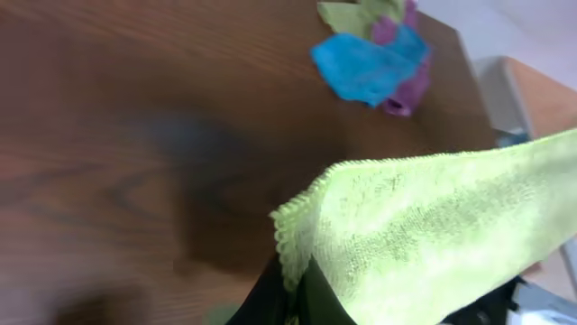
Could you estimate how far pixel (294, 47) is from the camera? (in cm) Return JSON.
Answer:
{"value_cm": 56.5}
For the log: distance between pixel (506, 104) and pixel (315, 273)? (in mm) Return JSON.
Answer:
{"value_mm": 1351}
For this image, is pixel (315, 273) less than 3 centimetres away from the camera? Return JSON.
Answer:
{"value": false}
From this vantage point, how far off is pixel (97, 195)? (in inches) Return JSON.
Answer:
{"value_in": 13.0}
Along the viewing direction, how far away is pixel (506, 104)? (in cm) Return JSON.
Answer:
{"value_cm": 111.6}
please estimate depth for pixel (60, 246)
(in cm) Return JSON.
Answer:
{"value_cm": 29.9}
